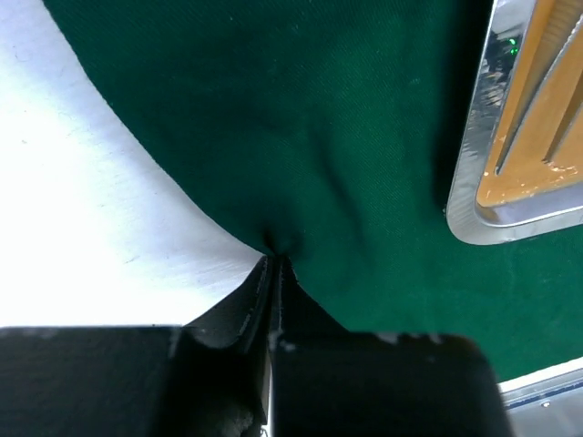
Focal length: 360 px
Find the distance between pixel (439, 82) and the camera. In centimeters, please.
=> Roughly 10.6 centimeters from the viewpoint.
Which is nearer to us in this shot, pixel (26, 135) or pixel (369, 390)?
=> That would be pixel (369, 390).
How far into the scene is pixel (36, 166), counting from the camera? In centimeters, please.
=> About 10.3 centimeters.
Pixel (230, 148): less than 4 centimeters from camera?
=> no
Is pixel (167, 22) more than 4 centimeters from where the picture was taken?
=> yes
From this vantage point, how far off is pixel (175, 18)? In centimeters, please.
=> 8.3 centimeters, roughly.
